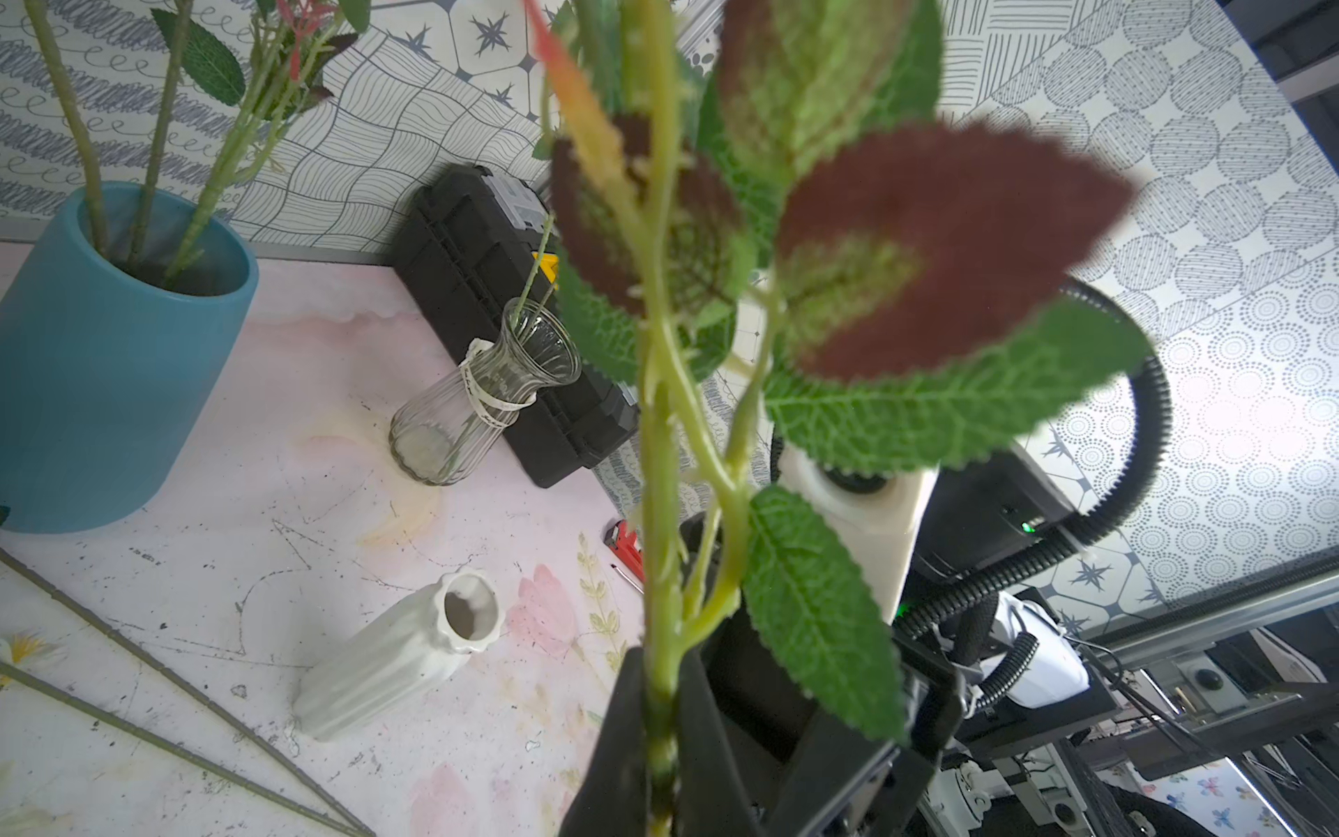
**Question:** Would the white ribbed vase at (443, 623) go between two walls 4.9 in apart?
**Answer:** Yes

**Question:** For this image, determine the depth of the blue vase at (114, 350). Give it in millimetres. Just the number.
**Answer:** 224

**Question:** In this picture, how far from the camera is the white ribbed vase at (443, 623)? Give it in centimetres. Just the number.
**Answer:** 28.1

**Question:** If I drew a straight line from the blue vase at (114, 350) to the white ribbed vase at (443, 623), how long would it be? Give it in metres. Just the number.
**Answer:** 0.205

